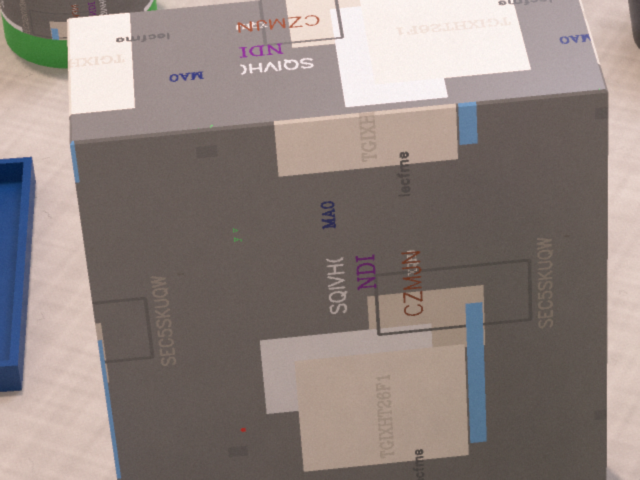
How far is the surface at (517, 222) from where the picture was taken? Answer: 0.838 m
I want to know how far the surface at (87, 308) is from the camera. Answer: 1.062 m
The surface at (287, 75) and the surface at (94, 428): which of them is farther from the lens? Answer: The surface at (94, 428)
What is the distance between the camera and the surface at (277, 171)? Answer: 0.819 m
Estimate how far from the lens the surface at (58, 349) is. Answer: 1.043 m
